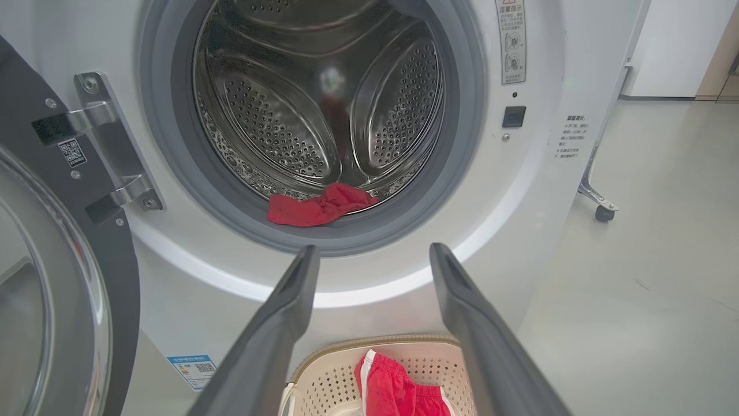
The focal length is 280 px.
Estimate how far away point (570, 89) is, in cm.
26.1
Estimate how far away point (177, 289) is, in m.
0.348
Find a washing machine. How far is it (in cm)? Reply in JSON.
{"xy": [193, 106], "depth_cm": 30.0}
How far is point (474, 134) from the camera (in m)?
0.291
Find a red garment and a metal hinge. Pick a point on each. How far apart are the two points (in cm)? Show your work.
Red garment: pixel (314, 214), depth ≈ 34.8 cm
Metal hinge: pixel (99, 122), depth ≈ 24.2 cm
Gap across the image ≈ 19.3 cm
Depth gap = 34.8 - 24.2 = 10.6 cm
Distance = √(gap across the image² + depth gap²) = √(19.3² + 10.6²) = 22.0 cm
